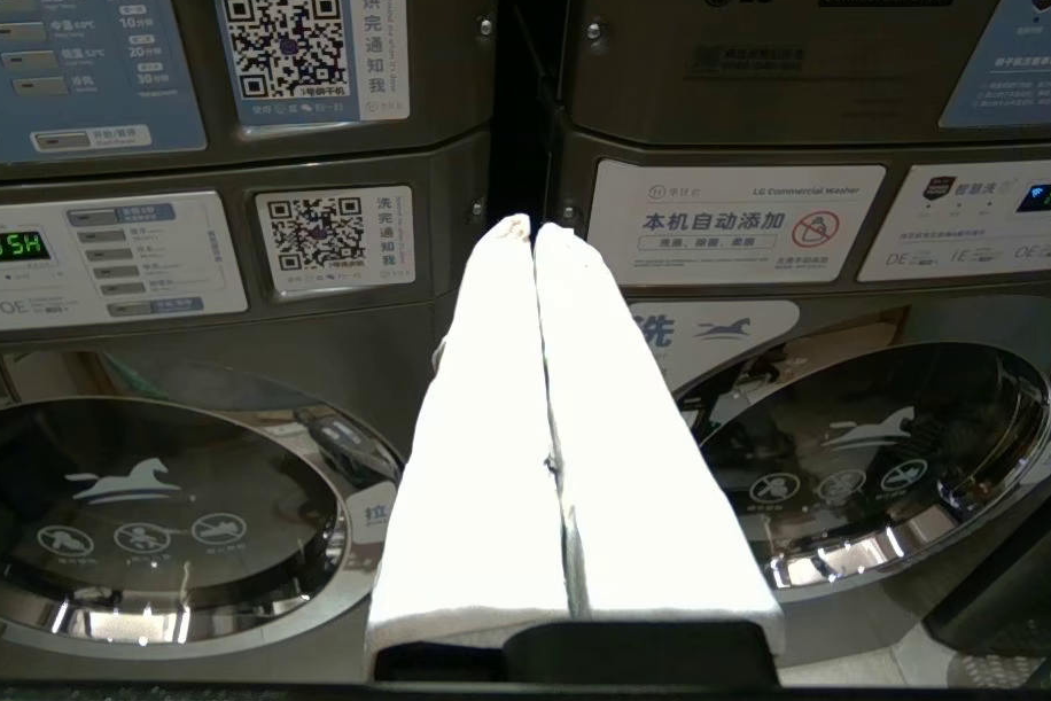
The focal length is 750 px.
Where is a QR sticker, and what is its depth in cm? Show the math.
Location: (286, 23)
Opposite edges: (232, 48), (346, 41)
Size in pixels = sqrt((346 - 232)^2 + (48 - 41)^2) = 114 px
True size: about 6.2 cm
Depth = focal length * true size / size in pixels = 750 * 6.2 / 114 = 40.8 cm
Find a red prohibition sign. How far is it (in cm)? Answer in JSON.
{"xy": [816, 227], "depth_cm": 53.9}
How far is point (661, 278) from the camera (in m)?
0.569
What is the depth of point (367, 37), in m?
0.419
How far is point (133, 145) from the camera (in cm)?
44.0
